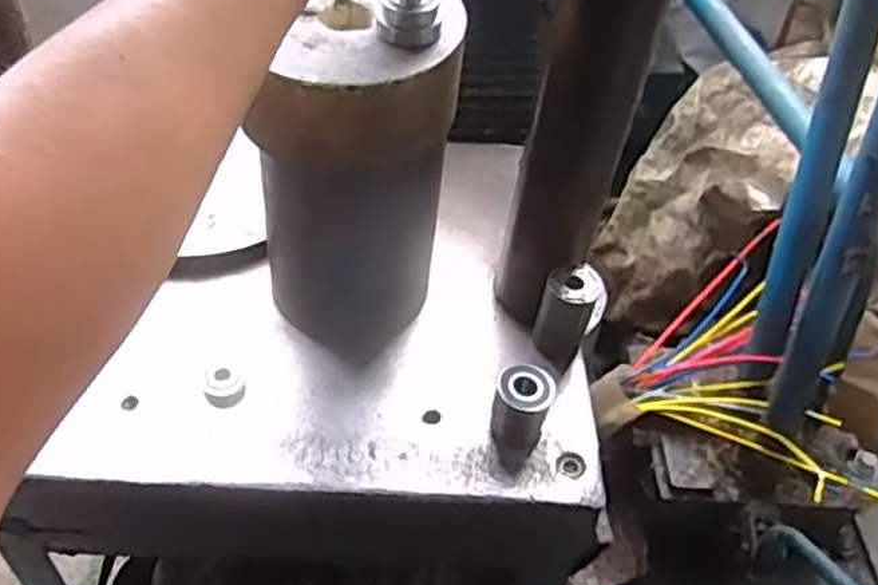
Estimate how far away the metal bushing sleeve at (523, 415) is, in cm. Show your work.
Endpoints: (540, 366), (502, 461)
Real span ~ 7.2 cm
Apparent span = sqrt((540 - 502)**2 + (461 - 366)**2) = 102 px
Focal length ~ 840 px
Distance from the camera = focal length * real span / apparent span = 840 * 7.2 / 102 = 59.3 cm
